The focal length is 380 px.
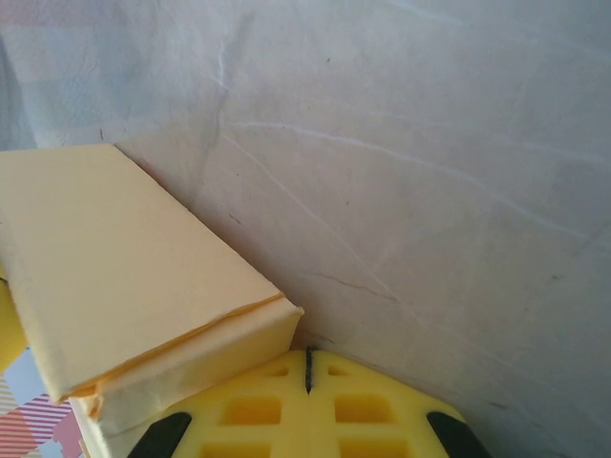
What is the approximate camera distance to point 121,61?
11.5 cm

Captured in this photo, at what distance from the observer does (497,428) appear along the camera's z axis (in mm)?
64

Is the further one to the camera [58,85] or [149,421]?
[58,85]

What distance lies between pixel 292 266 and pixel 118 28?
87 mm

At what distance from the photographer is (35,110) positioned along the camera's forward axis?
0.204m

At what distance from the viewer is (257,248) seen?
0.097m

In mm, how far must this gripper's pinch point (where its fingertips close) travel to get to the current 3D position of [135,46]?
101

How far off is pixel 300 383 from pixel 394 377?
2.0 cm

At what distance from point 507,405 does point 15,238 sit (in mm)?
103

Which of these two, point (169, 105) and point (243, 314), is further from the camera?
point (169, 105)

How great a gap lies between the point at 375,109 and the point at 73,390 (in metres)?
0.063

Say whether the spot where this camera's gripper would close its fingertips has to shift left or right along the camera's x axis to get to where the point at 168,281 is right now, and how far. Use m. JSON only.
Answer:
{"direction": "left", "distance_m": 0.028}

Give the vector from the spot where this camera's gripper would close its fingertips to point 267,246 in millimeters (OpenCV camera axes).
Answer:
(-10, -31, 0)

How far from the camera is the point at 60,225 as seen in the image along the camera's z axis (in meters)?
0.087

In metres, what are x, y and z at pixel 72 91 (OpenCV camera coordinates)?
(-0.095, -0.058, 0.155)

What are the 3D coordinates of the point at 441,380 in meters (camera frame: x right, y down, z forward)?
(0.026, 0.028, 0.069)

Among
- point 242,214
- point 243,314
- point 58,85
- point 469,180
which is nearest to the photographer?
point 469,180

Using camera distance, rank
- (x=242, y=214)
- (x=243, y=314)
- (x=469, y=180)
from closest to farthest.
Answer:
(x=469, y=180)
(x=243, y=314)
(x=242, y=214)

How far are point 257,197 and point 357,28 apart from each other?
4.4 centimetres

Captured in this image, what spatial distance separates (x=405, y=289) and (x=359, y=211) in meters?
0.016

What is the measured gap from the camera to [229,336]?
0.068 metres

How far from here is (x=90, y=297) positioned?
0.069m

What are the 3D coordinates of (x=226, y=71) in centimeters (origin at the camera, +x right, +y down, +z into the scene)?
(-1.6, -3.5, 8.2)

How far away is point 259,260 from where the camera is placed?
98 mm

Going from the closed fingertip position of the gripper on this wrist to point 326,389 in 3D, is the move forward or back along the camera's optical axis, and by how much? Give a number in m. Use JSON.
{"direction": "back", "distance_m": 0.023}

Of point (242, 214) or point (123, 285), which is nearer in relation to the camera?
point (123, 285)

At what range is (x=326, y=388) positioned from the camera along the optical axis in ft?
0.231
